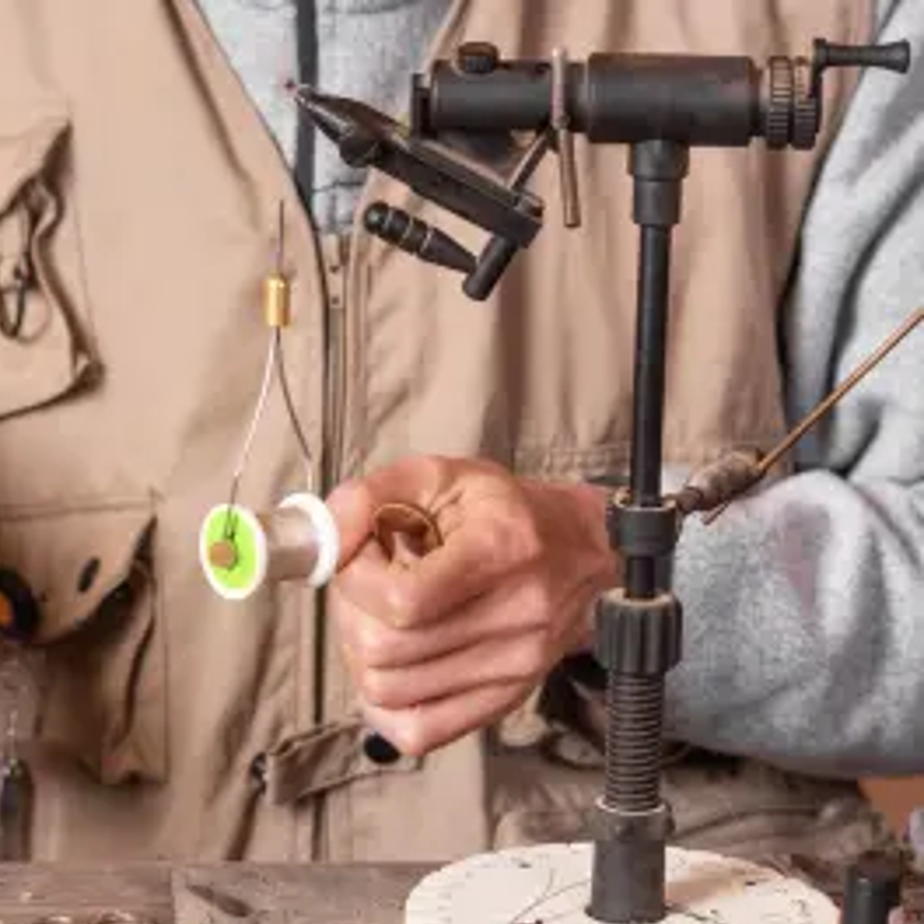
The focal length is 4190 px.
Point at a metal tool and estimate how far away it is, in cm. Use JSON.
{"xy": [509, 222], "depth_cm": 121.8}
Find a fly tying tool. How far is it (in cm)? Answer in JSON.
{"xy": [295, 516], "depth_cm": 128.4}
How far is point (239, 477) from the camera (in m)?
1.565
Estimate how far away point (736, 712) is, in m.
1.552
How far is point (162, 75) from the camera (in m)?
1.564
